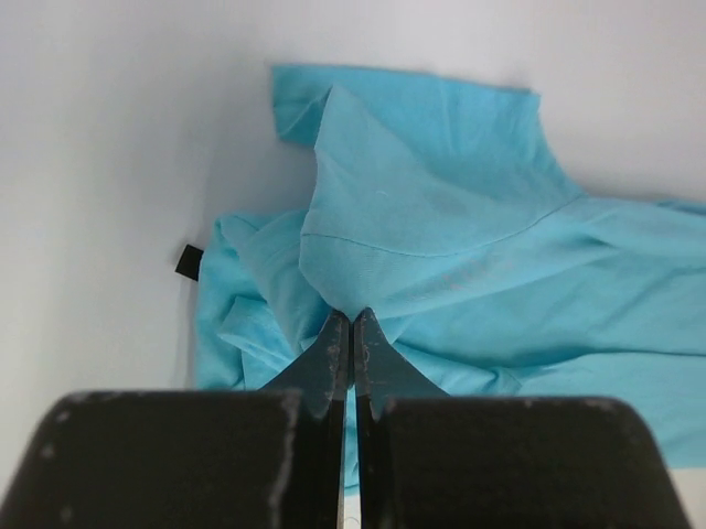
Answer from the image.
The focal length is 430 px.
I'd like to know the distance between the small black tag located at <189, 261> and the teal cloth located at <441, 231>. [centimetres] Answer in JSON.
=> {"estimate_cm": 13.3}
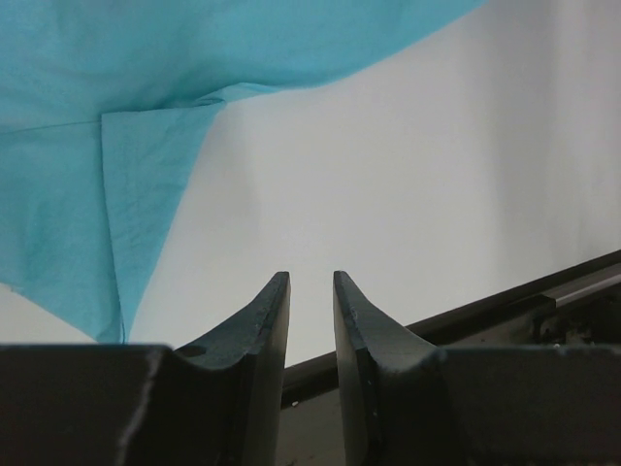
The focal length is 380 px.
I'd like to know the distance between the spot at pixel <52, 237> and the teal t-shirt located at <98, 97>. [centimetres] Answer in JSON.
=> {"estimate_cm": 9.4}
